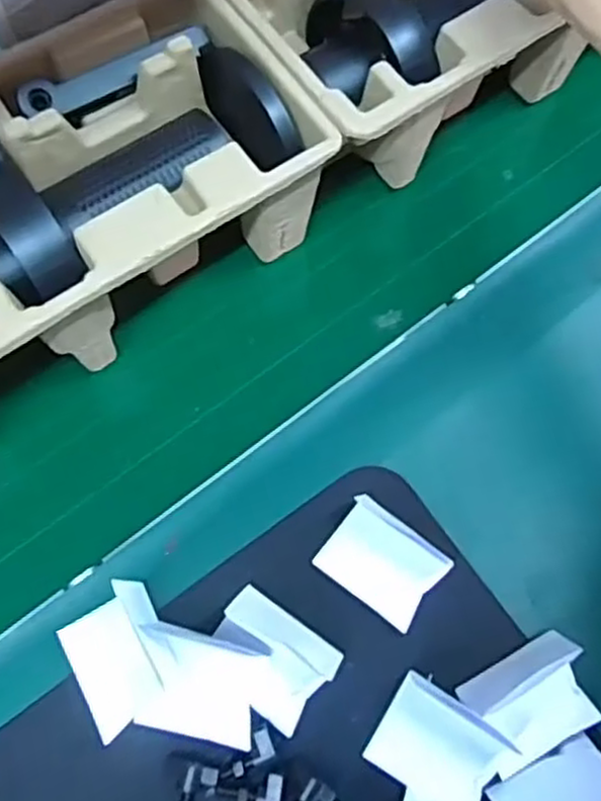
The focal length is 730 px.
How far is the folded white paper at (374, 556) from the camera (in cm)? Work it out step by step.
Opposite edges: (336, 528), (424, 595)
Physical size ≈ 5.9 cm
Size in pixels = √((424 - 336)² + (595 - 528)²) = 111 px
Distance from the camera = focal length · physical size / size in pixels = 730 · 5.9 / 111 = 38.8 cm
